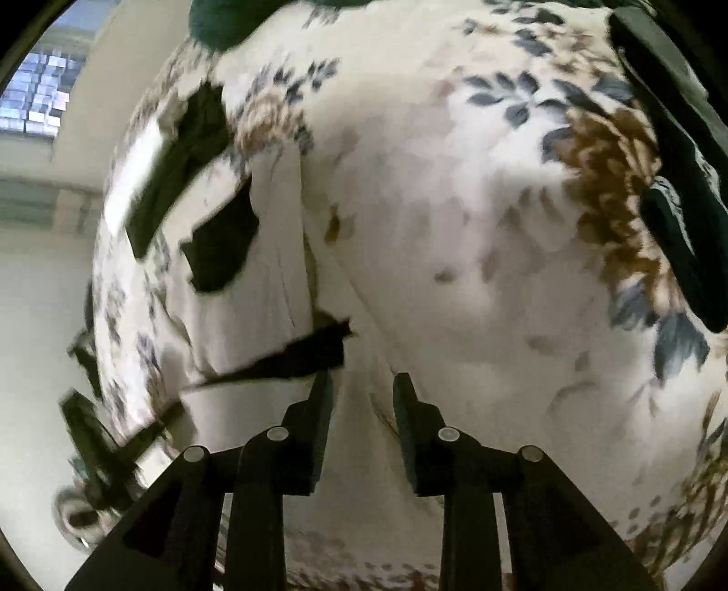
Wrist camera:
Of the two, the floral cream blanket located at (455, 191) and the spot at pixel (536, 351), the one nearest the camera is the spot at pixel (536, 351).
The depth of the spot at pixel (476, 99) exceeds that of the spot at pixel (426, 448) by 9.7 cm.
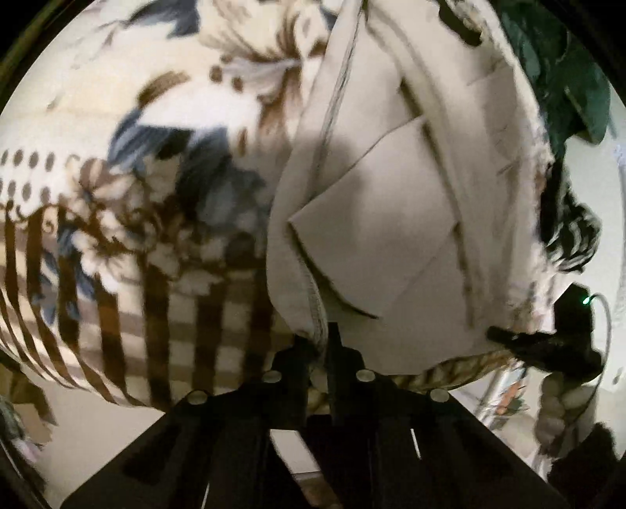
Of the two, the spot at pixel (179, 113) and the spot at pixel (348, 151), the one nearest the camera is the spot at pixel (179, 113).
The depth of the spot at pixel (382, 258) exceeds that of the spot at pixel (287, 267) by 2.6 cm.
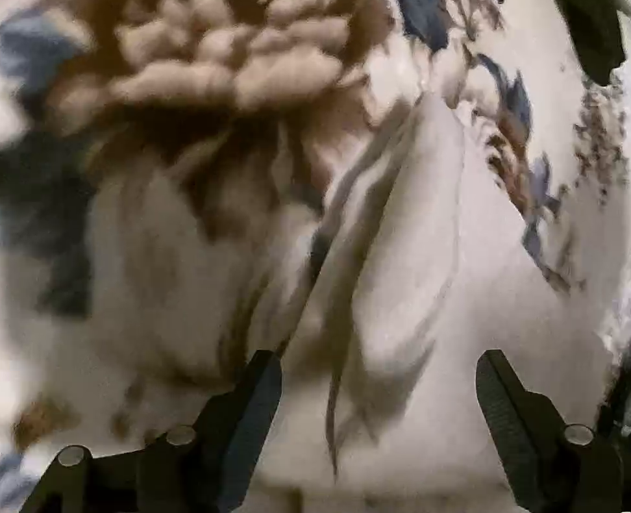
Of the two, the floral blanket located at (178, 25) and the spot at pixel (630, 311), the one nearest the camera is the floral blanket located at (178, 25).
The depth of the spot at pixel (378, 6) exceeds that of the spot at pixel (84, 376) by 4.8 cm.
